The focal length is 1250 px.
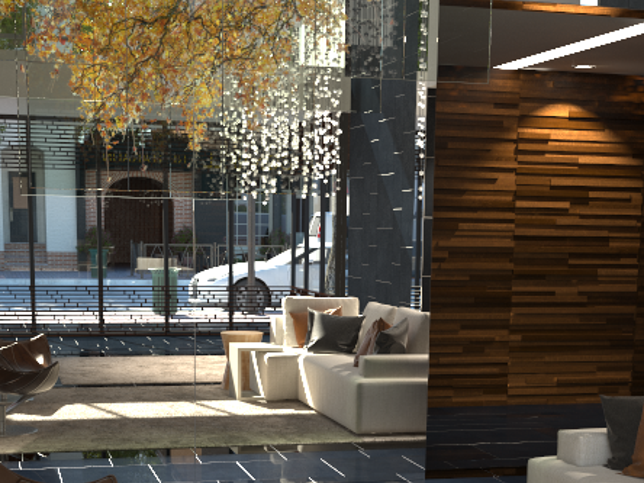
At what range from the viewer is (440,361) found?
10.6 meters

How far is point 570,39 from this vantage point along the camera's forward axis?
9.02 m

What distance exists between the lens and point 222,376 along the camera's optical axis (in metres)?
7.13

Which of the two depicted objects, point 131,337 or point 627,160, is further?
point 627,160

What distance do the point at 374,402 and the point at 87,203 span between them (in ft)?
6.55

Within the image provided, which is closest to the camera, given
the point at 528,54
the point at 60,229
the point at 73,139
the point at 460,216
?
the point at 73,139

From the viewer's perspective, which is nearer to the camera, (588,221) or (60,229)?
(60,229)

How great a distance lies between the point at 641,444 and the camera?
18.0 ft

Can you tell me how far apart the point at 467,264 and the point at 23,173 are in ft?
15.4

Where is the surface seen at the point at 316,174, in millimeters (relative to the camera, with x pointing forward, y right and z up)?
(7261, -27, 360)

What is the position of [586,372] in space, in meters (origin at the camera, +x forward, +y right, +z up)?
(10.93, 2.33, -1.15)

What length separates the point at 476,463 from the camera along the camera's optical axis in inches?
315

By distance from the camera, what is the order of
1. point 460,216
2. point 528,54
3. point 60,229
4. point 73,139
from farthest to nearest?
1. point 460,216
2. point 528,54
3. point 60,229
4. point 73,139

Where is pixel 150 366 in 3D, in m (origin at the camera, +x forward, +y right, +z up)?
(7.03, -0.97, -0.70)

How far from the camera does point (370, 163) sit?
734 centimetres

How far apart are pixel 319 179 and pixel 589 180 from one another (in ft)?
14.0

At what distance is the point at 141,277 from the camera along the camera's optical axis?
7.02 meters

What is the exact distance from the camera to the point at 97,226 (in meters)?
6.95

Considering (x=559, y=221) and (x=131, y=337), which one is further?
(x=559, y=221)

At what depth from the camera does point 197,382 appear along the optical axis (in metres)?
7.10

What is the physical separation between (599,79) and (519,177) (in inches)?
42.4

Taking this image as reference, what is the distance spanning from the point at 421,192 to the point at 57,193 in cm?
207

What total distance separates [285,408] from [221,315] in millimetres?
658
